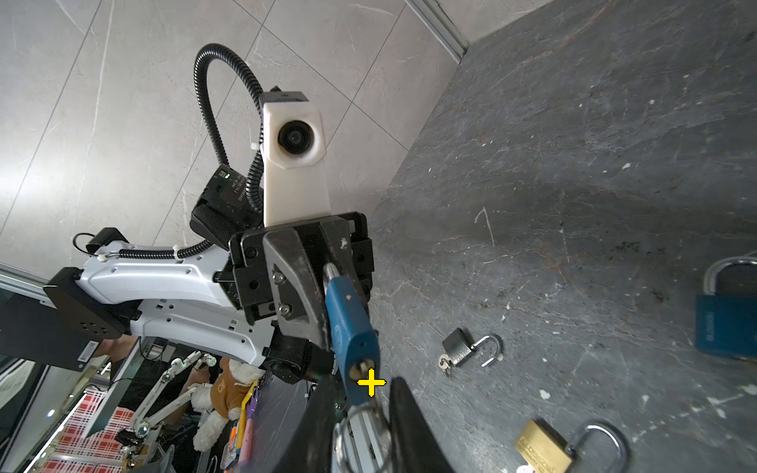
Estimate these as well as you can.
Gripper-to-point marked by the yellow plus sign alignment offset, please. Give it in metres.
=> right: 0.004 meters, up: 0.001 meters
